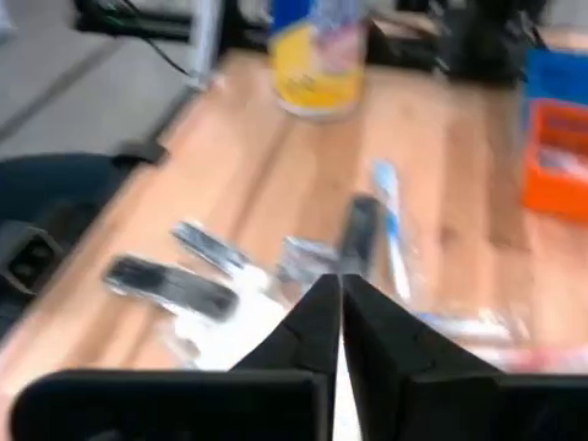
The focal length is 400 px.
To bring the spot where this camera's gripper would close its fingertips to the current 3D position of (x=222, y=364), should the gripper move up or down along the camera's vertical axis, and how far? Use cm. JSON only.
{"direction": "down", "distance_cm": 8.0}

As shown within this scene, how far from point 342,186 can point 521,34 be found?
33.7cm

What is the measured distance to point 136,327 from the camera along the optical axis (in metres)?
0.318

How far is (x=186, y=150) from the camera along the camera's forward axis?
460mm

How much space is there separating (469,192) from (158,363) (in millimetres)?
329

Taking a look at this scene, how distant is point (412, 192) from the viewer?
40.6 centimetres

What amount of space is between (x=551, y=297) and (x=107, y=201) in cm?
42.3

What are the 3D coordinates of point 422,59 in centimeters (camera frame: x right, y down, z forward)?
(17.6, -22.1, 54.2)

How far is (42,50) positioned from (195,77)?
2290mm

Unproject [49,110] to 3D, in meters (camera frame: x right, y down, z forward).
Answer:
(-1.152, -0.517, 1.891)

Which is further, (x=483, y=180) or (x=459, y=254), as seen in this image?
(x=483, y=180)

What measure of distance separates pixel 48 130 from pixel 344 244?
1.881m

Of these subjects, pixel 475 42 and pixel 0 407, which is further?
pixel 475 42

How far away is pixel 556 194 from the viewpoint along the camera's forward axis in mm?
357

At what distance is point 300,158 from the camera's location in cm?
44.5

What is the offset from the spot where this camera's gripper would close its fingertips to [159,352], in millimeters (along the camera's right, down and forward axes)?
(-115, 81, 195)

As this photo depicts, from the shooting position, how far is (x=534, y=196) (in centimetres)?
37.0

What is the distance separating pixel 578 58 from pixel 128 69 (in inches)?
85.00

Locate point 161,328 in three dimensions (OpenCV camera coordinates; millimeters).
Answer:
(-105, 86, 315)

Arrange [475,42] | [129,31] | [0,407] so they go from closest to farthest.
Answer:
1. [0,407]
2. [475,42]
3. [129,31]

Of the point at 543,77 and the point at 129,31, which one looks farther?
the point at 129,31

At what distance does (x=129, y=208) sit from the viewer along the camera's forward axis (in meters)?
0.402

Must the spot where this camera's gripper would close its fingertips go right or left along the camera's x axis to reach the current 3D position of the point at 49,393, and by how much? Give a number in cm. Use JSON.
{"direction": "left", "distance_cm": 3.5}

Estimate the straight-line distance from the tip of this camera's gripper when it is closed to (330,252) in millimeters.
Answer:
245

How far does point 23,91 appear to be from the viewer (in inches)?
78.89

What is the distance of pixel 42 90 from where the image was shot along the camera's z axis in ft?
6.595

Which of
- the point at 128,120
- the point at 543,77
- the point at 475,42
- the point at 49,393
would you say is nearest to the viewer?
the point at 49,393
